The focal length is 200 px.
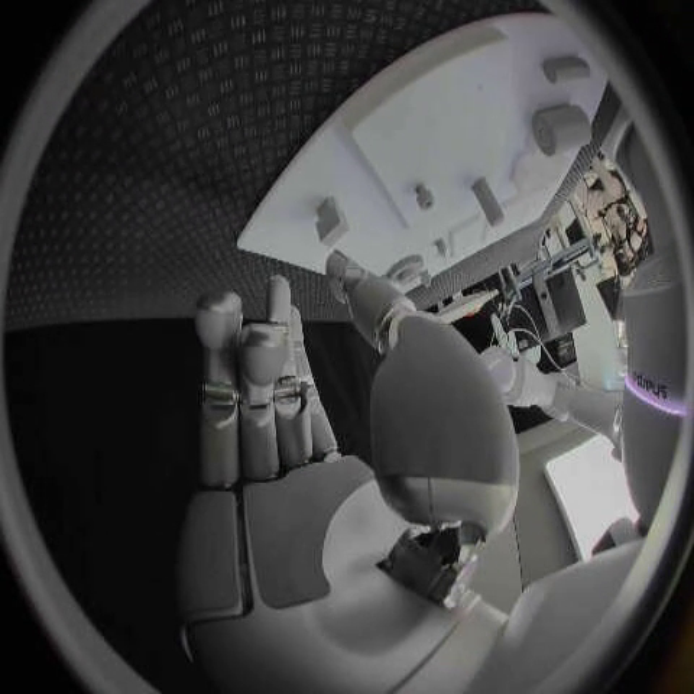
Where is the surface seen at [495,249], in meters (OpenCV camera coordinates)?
(0.382, -0.194, 0.373)

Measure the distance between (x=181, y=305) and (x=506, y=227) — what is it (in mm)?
508

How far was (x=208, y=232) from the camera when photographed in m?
0.121

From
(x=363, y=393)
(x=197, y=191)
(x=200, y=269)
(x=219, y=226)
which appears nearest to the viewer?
(x=197, y=191)

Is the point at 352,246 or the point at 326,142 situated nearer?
the point at 326,142

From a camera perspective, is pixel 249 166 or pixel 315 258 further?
pixel 315 258

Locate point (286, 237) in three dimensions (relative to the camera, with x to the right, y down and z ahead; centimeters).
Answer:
(-4.9, -7.8, 16.0)

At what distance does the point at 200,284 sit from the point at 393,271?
0.860 feet

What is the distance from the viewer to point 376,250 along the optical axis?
233 mm

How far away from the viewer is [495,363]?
0.363m

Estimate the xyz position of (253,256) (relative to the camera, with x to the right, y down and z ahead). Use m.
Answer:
(-0.085, -0.070, 0.169)

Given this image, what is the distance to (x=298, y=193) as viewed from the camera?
0.122 meters

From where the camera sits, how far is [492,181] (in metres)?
0.135

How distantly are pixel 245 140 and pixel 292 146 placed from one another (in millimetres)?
30

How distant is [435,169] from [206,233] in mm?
183

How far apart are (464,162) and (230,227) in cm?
19.3

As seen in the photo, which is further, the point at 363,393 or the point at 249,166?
the point at 363,393

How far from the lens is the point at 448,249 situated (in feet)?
0.972

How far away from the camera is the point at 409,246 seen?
25.0cm

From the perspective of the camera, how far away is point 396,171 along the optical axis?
0.112 metres

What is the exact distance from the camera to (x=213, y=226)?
119mm

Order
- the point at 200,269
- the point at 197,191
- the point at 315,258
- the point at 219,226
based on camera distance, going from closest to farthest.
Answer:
the point at 197,191, the point at 219,226, the point at 200,269, the point at 315,258

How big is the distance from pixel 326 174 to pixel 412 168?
6.2cm
